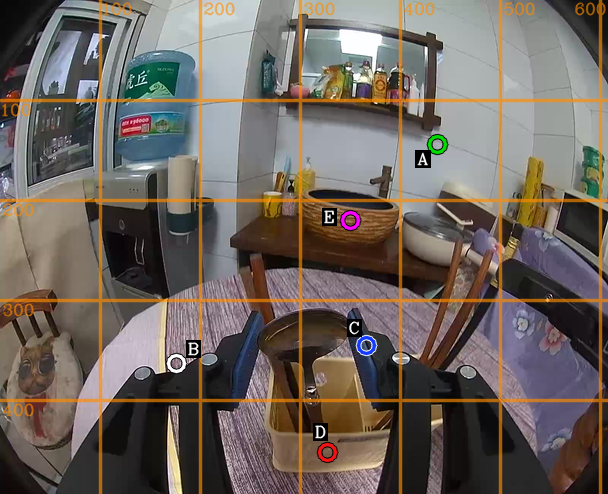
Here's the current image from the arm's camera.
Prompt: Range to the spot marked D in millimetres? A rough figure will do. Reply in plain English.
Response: From the viewpoint of this photo, the spot marked D is 134mm away.

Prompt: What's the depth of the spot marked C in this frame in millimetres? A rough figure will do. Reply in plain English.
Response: The distance between the lens and the spot marked C is 88mm.

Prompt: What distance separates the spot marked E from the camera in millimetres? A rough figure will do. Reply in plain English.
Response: Looking through the camera, the spot marked E is about 713mm away.

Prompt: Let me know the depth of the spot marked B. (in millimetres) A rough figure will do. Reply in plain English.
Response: From the viewpoint of this photo, the spot marked B is 292mm away.

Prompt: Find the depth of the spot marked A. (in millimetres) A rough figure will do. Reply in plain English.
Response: The spot marked A has a depth from the camera of 905mm.

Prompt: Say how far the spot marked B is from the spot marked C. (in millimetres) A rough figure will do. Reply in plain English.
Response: The actual distance between the spot marked B and the spot marked C is close to 329mm.

